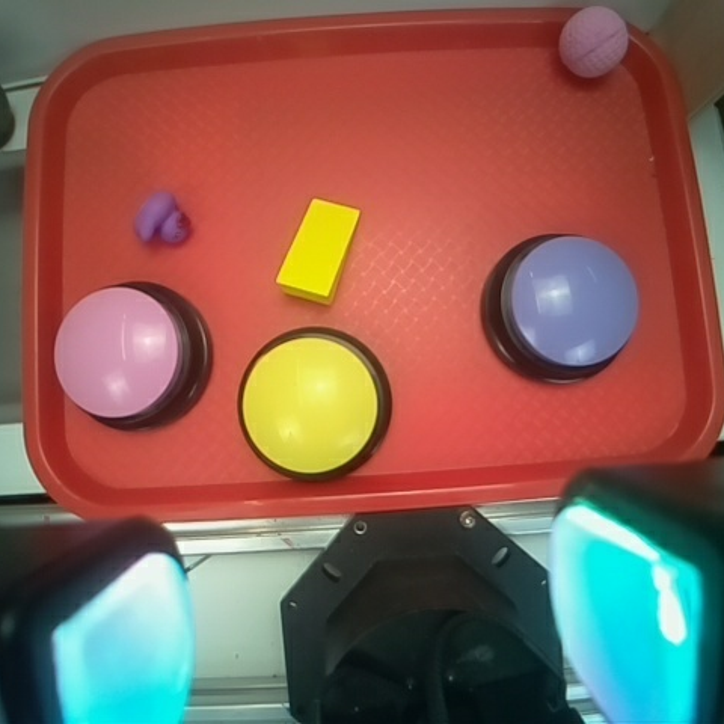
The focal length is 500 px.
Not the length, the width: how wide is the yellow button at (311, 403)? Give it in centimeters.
The yellow button at (311, 403) is approximately 8.0 centimeters in width.
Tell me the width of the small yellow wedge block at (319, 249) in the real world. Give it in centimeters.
The breadth of the small yellow wedge block at (319, 249) is about 3.3 centimeters.
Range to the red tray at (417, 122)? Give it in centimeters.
From the viewpoint of this photo, the red tray at (417, 122) is 31.7 centimeters away.
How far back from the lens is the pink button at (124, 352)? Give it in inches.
In this image, the depth of the pink button at (124, 352) is roughly 10.7 inches.
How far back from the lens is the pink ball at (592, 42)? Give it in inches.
Looking through the camera, the pink ball at (592, 42) is about 11.6 inches away.
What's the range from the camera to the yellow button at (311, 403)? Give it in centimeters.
Seen from the camera, the yellow button at (311, 403) lies at a depth of 25.9 centimeters.
